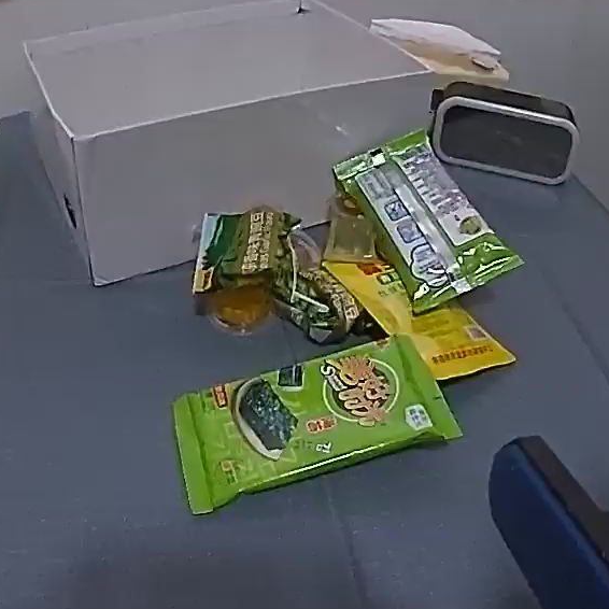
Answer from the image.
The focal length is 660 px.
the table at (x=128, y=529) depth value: 320 millimetres
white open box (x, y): (x=150, y=153)
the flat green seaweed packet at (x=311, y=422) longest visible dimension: 152 millimetres
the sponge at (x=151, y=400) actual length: can't see any sponge
